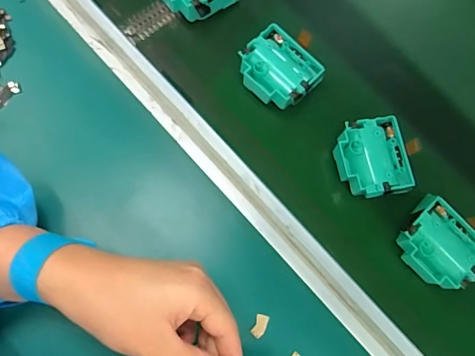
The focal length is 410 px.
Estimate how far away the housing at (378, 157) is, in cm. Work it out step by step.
Opposite edges: (360, 119), (381, 195)
Real span ≈ 8.0 cm
Apparent span = sqrt((381 - 360)^2 + (195 - 119)^2) = 79 px
Depth = focal length * real span / apparent span = 410 * 8.0 / 79 = 41.5 cm
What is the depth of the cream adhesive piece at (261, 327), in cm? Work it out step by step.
Opposite edges: (265, 314), (255, 338)
Real span ≈ 2.3 cm
Apparent span = sqrt((265 - 255)^2 + (338 - 314)^2) = 26 px
Depth = focal length * real span / apparent span = 410 * 2.3 / 26 = 36.3 cm
